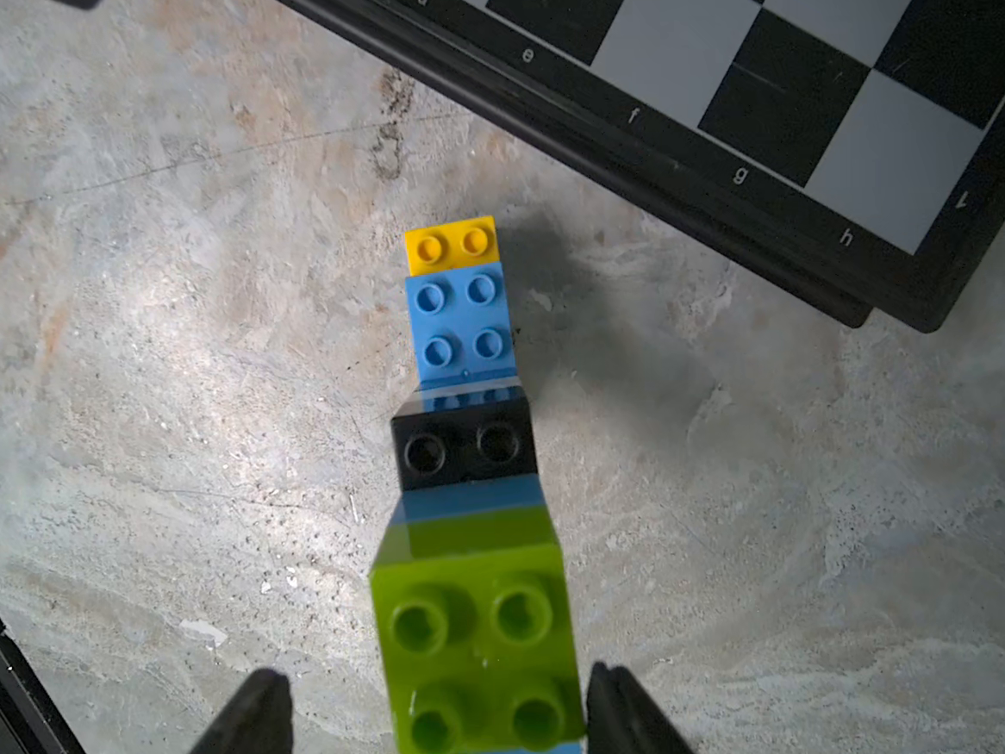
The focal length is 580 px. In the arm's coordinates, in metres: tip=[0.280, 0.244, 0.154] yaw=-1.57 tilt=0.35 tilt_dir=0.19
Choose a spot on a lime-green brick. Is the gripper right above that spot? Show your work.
Lime-green brick: at (466, 576)
Where the gripper would land: (431, 698)
Offset right in the image ~ 0.006 m
Offset up in the image ~ 0.019 m
Image right, in the arm's axes = (cos(yaw), sin(yaw)) = (cos(-1.57), sin(-1.57)) = (0.001, -1.000)
Image up, in the arm's axes = (-sin(yaw), cos(yaw)) = (1.000, 0.001)
Move = offset right * image right + offset up * image up = 0.006 * (0.001, -1.000) + 0.019 * (1.000, 0.001) = (0.019, -0.006) m
New position = tip + move = (0.280, 0.244) + (0.019, -0.006) = (0.299, 0.238) m
Distance to move = sqrt(0.019**2 + (-0.006)**2) = 0.01992 m
Lined up (within 0.02 m)? 0.01992 < 0.02, so yes
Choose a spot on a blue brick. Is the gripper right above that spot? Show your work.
Blue brick: at (454, 302)
Where the gripper would land: (431, 698)
Offset right in the image ~ 0.001 m
Offset up in the image ~ 0.058 m
Image right, in the arm's axes = (cos(yaw), sin(yaw)) = (cos(-1.57), sin(-1.57)) = (0.001, -1.000)
Image up, in the arm's axes = (-sin(yaw), cos(yaw)) = (1.000, 0.001)
Move = offset right * image right + offset up * image up = 0.001 * (0.001, -1.000) + 0.058 * (1.000, 0.001) = (0.058, -0.001) m
New position = tip + move = (0.280, 0.244) + (0.058, -0.001) = (0.338, 0.243) m
Distance to move = sqrt(0.058**2 + (-0.001)**2) = 0.058 m
Lined up (within 0.02 m)? 0.058 >= 0.02, so no
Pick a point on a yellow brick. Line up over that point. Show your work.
Yellow brick: at (454, 246)
Where the gripper would land: (431, 698)
Offset right in the image ~ 0.001 m
Offset up in the image ~ 0.074 m
Image right, in the arm's axes = (cos(yaw), sin(yaw)) = (cos(-1.57), sin(-1.57)) = (0.001, -1.000)
Image up, in the arm's axes = (-sin(yaw), cos(yaw)) = (1.000, 0.001)
Move = offset right * image right + offset up * image up = 0.001 * (0.001, -1.000) + 0.074 * (1.000, 0.001) = (0.074, -0.001) m
New position = tip + move = (0.280, 0.244) + (0.074, -0.001) = (0.354, 0.243) m
Distance to move = sqrt(0.074**2 + (-0.001)**2) = 0.074 m
Lined up before the move (within 0.02 m)? 0.074 >= 0.02, so no
